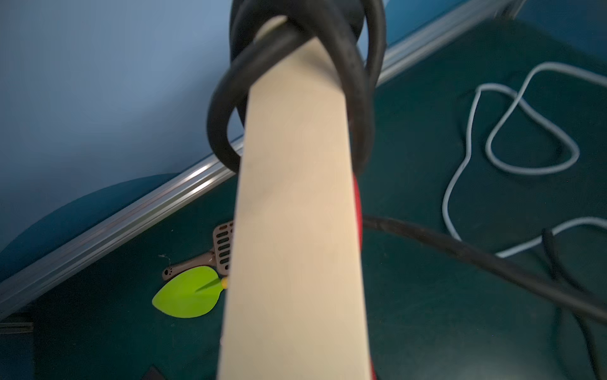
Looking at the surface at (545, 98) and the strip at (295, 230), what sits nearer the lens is the strip at (295, 230).
